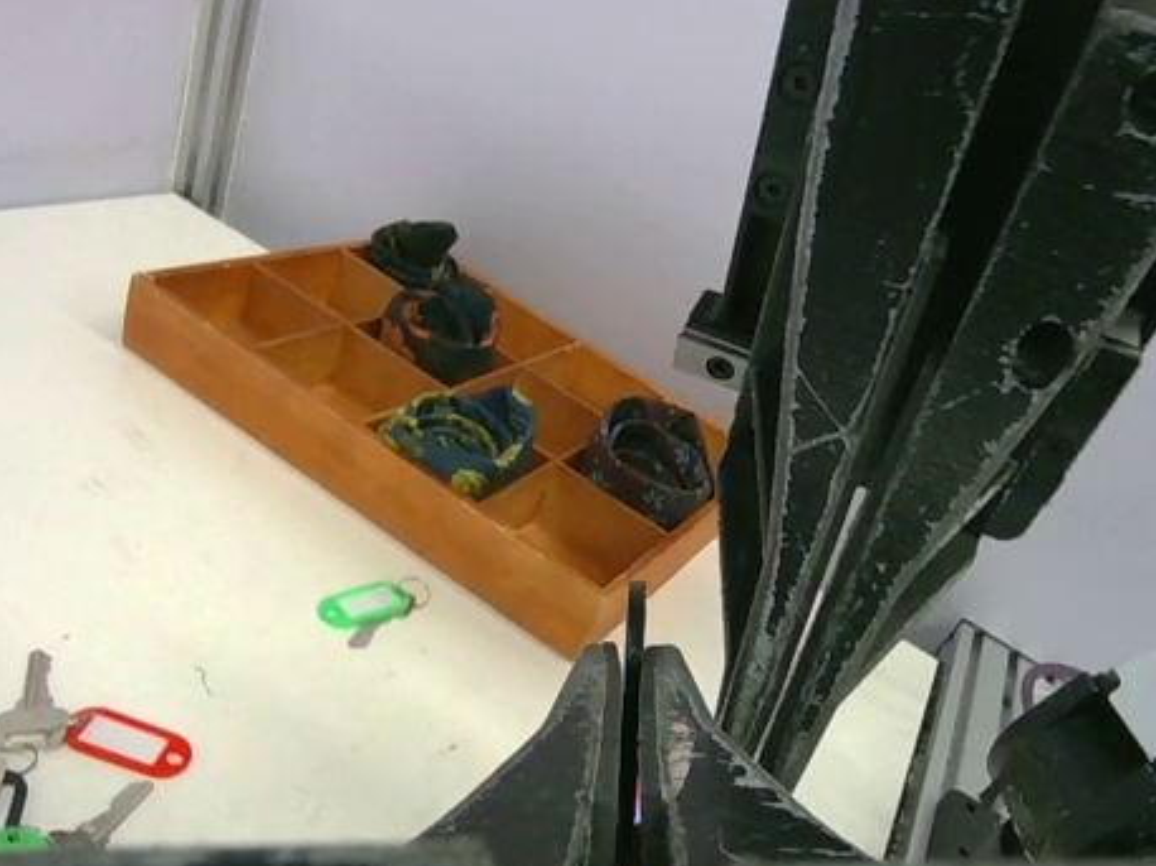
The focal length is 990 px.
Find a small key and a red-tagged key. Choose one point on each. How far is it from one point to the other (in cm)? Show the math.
Small key: at (31, 723), depth ≈ 37.6 cm
Red-tagged key: at (109, 735), depth ≈ 38.6 cm
Difference across the image ≈ 2.6 cm
Depth difference = 38.6 − 37.6 = 1.0 cm
Distance = √(difference across the image² + depth difference²) = √(2.6² + 1.0²) = 2.8 cm
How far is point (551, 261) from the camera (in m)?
0.76
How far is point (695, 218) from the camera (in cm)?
70.9
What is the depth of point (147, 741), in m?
0.39
